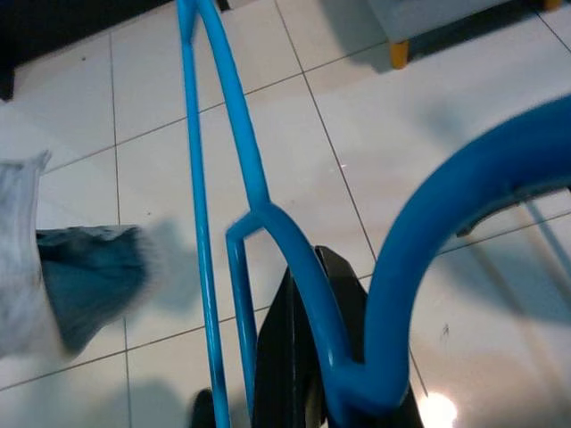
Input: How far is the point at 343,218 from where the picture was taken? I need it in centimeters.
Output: Roughly 84.7 centimeters.
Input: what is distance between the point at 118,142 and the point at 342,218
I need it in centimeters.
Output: roughly 74.7 centimeters
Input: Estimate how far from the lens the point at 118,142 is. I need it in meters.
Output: I'd say 1.125 meters.
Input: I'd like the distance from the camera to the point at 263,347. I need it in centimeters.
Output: Close to 7.2 centimeters.
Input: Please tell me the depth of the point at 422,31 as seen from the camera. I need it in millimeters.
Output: Approximately 813 millimeters.
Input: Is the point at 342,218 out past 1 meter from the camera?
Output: No.
